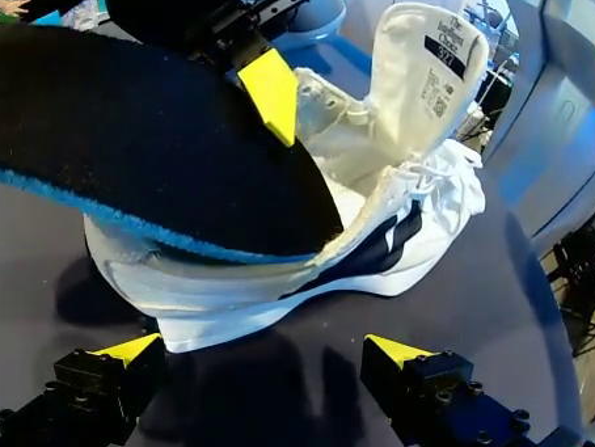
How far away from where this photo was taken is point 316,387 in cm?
15.1

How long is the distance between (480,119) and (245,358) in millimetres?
2363

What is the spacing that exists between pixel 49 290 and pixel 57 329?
0.035 m

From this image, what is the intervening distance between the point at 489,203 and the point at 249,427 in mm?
332

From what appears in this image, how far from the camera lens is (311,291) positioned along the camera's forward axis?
0.522 ft

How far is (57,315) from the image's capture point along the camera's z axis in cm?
13.8

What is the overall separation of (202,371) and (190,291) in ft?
0.258

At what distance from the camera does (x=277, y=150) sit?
0.108m

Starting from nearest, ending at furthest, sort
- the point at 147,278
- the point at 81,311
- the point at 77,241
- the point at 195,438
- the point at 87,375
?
1. the point at 87,375
2. the point at 147,278
3. the point at 195,438
4. the point at 81,311
5. the point at 77,241

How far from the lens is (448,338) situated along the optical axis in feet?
0.590

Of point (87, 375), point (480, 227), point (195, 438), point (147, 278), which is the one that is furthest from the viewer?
point (480, 227)

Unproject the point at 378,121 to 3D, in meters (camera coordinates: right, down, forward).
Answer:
(0.049, -0.061, 0.153)

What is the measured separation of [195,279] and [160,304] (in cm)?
2.9

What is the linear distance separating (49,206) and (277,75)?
0.807 ft

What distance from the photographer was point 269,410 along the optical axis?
0.453 feet

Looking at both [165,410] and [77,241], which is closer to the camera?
[165,410]

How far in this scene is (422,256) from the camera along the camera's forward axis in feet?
0.568

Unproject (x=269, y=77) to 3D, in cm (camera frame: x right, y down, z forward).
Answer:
(-1.1, -6.3, 10.7)

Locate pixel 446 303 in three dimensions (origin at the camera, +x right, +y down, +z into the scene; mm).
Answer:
(123, 63, 197)

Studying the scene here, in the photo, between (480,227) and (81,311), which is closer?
(81,311)

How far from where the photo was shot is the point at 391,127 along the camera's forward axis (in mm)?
150

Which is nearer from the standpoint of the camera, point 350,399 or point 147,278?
point 147,278

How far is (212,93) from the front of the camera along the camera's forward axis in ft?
0.278
